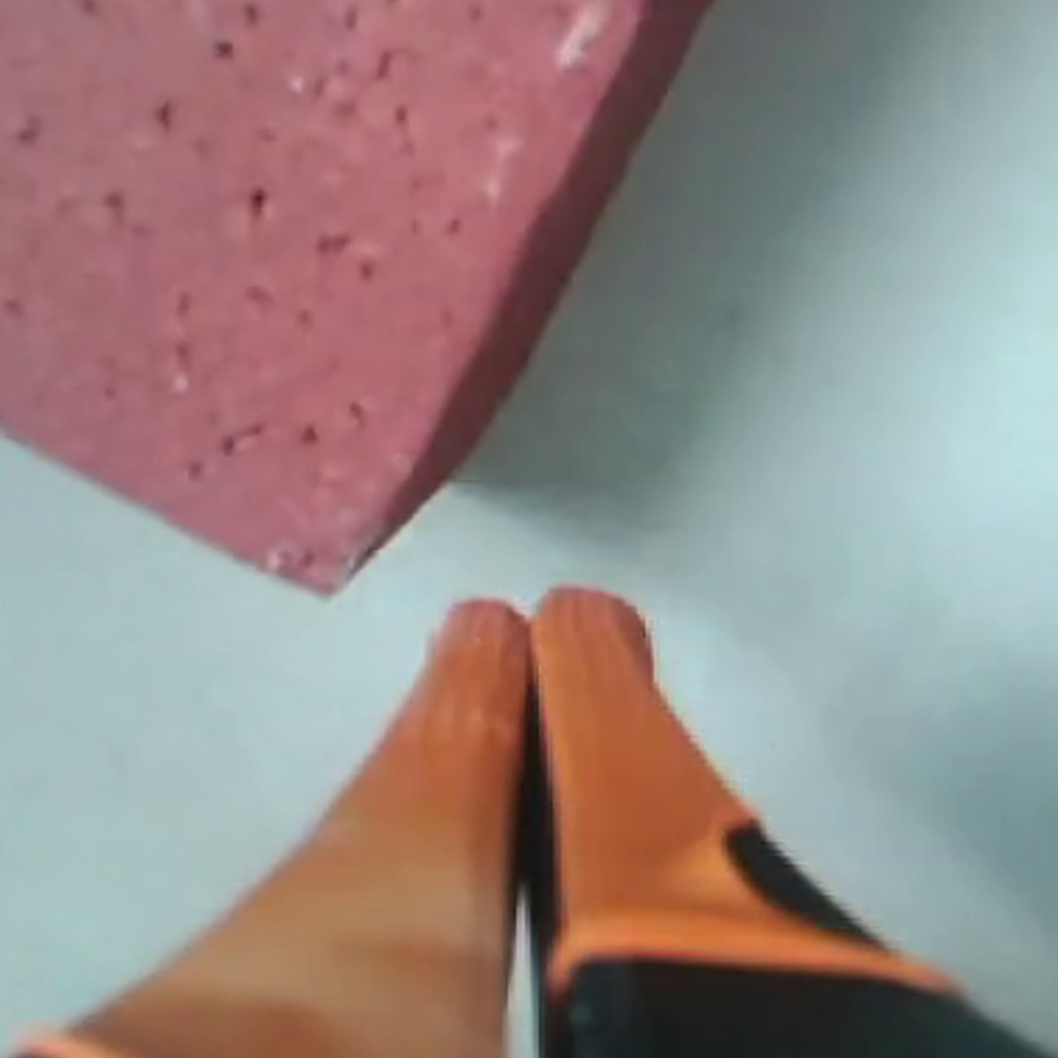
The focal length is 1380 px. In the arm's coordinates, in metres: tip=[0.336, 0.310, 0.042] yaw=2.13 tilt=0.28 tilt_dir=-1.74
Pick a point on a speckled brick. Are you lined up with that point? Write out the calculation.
Speckled brick: pixel (169, 79)
Spot straight below the gripper: (625, 510)
Offset right in the picture ≈ -0.035 m
Offset up in the picture ≈ 0.052 m
Picture right, in the arm's axes = (cos(yaw), sin(yaw)) = (cos(2.13), sin(2.13)) = (-0.531, 0.848)
Picture up, in the arm's axes = (-sin(yaw), cos(yaw)) = (-0.848, -0.531)
Move = offset right × picture right + offset up × picture up = -0.035 × (-0.531, 0.848) + 0.052 × (-0.848, -0.531) = (-0.026, -0.057) m
New position = tip + move = (0.336, 0.310) + (-0.026, -0.057) = (0.310, 0.253) m
Distance to move = √((-0.026)² + (-0.057)²) = 0.063 m
Lined up (within 0.02 m)? 0.063 ≥ 0.02, so no
